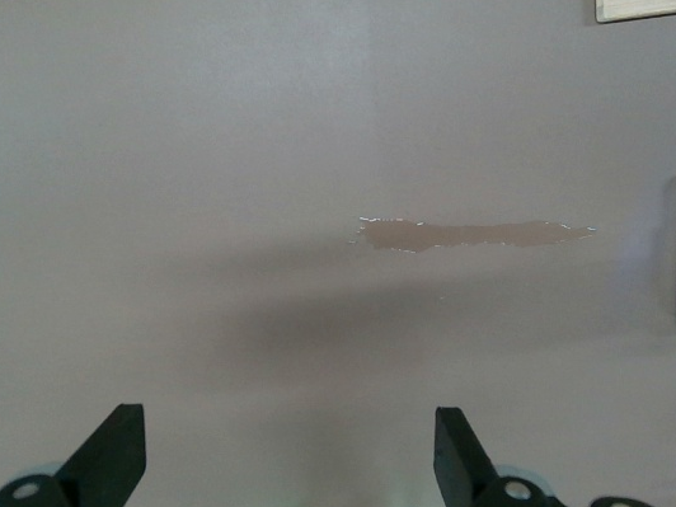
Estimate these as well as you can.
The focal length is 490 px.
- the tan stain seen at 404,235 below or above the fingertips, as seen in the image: above
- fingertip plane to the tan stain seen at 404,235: 42.8 cm
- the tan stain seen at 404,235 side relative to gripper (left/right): right
